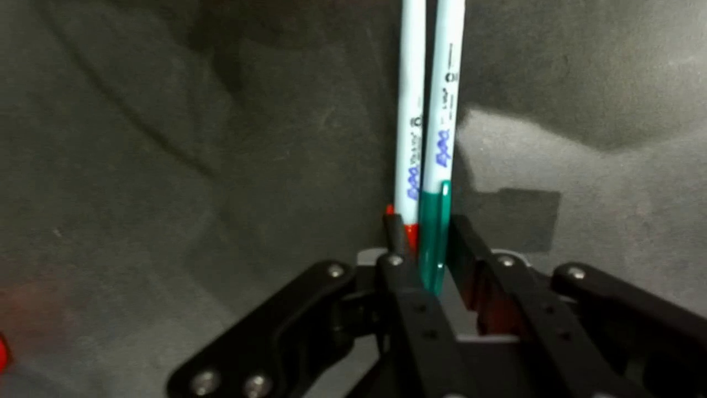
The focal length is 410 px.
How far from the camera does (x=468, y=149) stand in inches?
6.65

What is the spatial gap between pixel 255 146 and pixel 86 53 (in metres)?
0.082

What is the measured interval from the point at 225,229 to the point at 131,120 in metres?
0.064

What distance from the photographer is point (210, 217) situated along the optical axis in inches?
7.67

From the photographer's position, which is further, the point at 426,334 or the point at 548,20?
the point at 548,20

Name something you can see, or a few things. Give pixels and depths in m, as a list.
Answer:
- red-capped marker (409, 116): 0.154 m
- green-capped marker (441, 116): 0.149 m

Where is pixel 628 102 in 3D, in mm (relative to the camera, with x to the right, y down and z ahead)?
(105, -37, 155)

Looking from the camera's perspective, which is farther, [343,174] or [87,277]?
[87,277]

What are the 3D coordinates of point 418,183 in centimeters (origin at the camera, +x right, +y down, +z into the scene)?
(2.5, -0.6, 15.9)

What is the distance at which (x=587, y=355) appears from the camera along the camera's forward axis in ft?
0.260

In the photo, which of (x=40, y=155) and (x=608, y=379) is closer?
(x=608, y=379)

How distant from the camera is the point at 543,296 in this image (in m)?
0.101

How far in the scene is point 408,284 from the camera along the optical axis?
0.109 metres

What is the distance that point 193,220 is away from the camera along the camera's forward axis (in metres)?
0.197

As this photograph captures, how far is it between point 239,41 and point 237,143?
0.043 m

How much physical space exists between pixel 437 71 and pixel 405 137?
2.7 centimetres

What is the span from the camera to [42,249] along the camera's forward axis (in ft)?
0.702

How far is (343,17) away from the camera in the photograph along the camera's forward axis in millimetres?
158
